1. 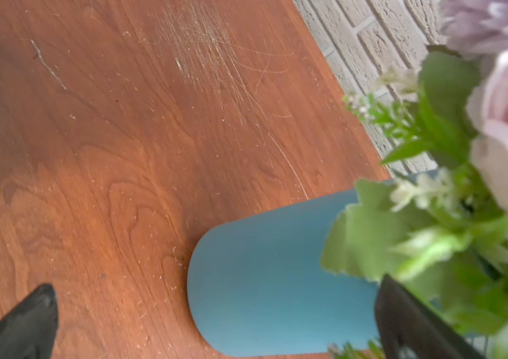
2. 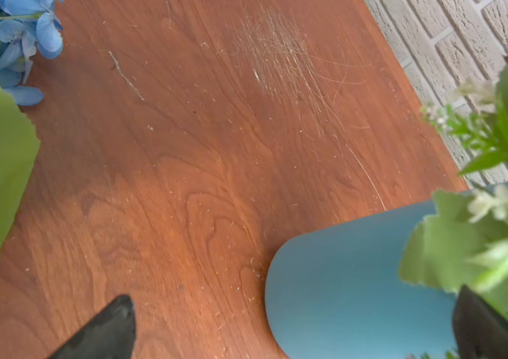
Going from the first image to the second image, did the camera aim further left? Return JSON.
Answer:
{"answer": "yes"}
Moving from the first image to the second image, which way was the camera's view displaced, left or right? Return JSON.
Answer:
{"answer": "left"}
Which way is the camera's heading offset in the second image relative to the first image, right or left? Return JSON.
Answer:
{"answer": "left"}
